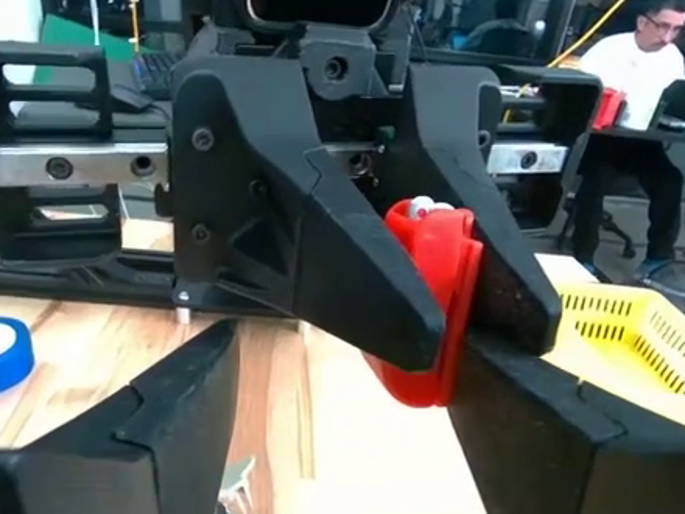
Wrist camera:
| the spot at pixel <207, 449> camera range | 80 mm |
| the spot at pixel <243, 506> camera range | 263 mm |
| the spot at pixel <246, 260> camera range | 113 mm |
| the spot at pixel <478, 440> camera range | 90 mm |
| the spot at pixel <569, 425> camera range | 67 mm |
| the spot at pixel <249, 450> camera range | 293 mm |
